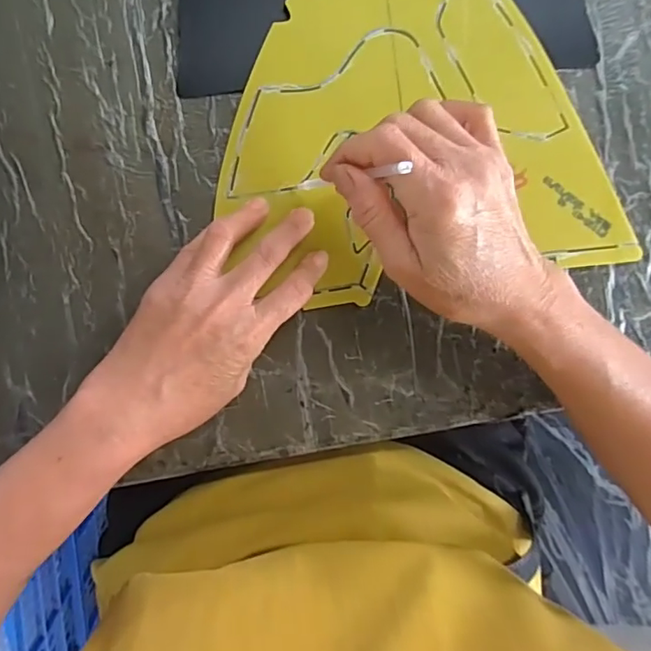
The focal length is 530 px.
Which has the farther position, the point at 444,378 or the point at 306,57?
the point at 444,378

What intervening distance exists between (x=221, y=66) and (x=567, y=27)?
21.9cm

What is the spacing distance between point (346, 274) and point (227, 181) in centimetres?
9.5

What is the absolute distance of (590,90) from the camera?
346 mm

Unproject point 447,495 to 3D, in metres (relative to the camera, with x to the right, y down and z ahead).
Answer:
(0.080, 0.113, 0.405)

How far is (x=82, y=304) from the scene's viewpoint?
1.054ft

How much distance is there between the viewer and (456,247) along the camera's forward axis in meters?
0.246

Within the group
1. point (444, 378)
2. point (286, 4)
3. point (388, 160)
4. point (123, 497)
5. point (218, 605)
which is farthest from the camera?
point (123, 497)

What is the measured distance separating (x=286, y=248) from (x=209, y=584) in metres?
0.178

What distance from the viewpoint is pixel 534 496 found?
1.535 feet

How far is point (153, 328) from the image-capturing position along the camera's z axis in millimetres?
278

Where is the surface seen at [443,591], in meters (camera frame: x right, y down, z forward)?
(0.054, 0.126, 0.291)

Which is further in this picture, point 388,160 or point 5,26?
point 5,26

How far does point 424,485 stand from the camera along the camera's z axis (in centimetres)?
40.0

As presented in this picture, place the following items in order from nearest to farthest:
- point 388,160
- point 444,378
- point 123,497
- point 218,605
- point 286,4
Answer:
point 388,160 < point 218,605 < point 286,4 < point 444,378 < point 123,497

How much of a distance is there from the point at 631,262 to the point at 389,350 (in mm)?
158

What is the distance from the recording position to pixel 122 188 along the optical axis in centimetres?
31.5

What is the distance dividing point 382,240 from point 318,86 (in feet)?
0.406

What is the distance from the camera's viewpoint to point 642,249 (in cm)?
36.0

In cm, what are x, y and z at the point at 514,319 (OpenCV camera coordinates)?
(8.8, -0.5, 27.1)

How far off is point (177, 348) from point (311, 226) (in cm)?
11.3

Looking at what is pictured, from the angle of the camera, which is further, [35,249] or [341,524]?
[341,524]

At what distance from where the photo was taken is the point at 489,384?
36.0 cm
